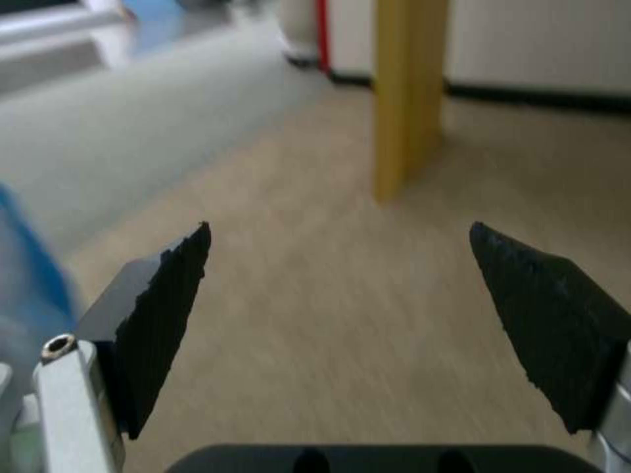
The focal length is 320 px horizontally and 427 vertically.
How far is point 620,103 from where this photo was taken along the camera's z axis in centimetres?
88.4

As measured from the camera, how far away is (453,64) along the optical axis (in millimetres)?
1123

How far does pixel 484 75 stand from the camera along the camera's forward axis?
1.070 meters

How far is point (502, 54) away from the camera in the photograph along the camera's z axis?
3.344ft

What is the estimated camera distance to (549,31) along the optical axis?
0.930 m

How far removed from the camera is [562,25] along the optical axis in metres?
0.910

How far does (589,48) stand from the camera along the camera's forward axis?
889 millimetres

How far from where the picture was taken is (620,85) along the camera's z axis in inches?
34.37

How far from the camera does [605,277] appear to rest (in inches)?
20.65
